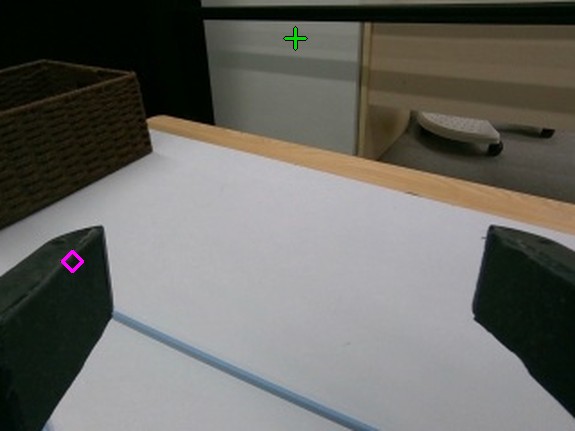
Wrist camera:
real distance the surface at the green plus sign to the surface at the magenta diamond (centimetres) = 163.2
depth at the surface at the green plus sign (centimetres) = 154.2
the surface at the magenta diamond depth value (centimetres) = 7.3
